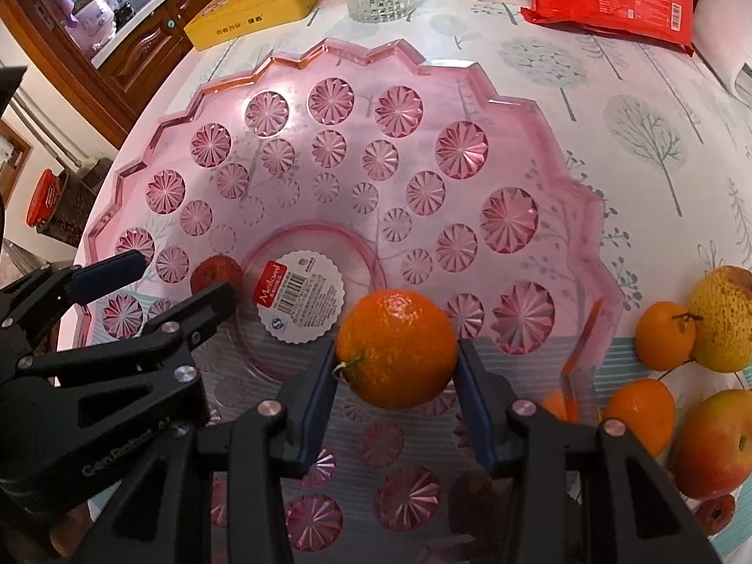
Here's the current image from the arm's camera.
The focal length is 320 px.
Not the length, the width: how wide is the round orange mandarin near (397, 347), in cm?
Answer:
Edge to edge, the round orange mandarin near (397, 347) spans 4.2 centimeters.
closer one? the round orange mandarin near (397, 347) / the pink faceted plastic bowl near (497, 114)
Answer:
The nearer to the camera, of the round orange mandarin near (397, 347) and the pink faceted plastic bowl near (497, 114), is the round orange mandarin.
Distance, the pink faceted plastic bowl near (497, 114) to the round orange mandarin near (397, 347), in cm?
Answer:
Straight-line distance, the pink faceted plastic bowl near (497, 114) to the round orange mandarin near (397, 347): 10.9 centimeters.
